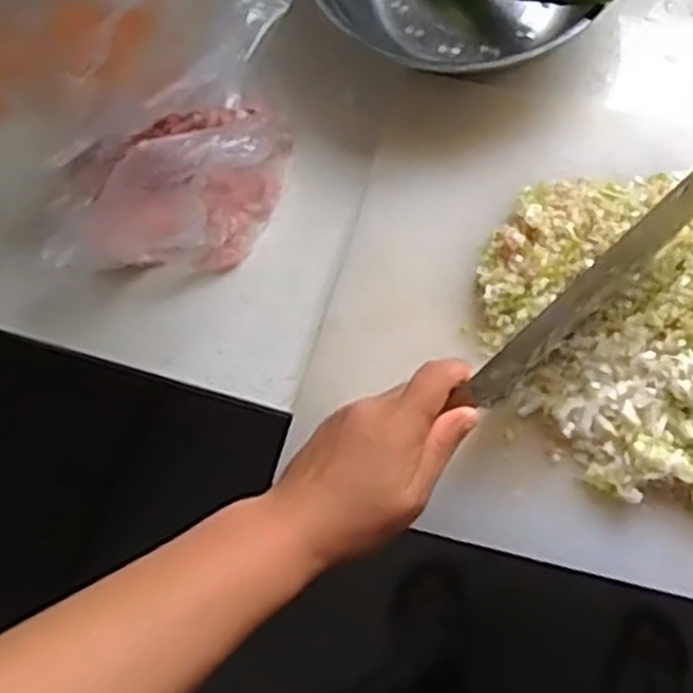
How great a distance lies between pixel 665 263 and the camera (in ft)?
1.82

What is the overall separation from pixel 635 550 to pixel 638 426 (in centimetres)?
7.9

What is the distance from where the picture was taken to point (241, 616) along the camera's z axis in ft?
1.48

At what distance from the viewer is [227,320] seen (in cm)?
66.4

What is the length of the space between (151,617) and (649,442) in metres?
0.30

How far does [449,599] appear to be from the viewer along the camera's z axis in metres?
1.29

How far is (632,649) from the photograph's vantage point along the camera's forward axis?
127.1 centimetres

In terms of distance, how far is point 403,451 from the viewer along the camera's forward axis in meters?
0.48

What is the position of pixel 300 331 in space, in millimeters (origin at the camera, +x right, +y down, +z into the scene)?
(-28, -15, 647)

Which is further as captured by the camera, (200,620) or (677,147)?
(677,147)

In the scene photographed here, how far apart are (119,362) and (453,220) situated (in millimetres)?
271

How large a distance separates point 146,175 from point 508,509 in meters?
0.32

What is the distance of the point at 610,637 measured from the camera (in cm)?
125.7

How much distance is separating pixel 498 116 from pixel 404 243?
12.3 cm

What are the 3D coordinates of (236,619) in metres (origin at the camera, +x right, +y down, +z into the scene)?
(-0.045, 0.124, 0.449)

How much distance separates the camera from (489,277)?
1.932 feet

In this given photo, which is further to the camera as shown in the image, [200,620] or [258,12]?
[258,12]

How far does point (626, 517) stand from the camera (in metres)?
0.55

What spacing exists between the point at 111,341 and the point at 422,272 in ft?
0.80

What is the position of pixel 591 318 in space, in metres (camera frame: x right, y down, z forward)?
(0.169, -0.018, 0.562)
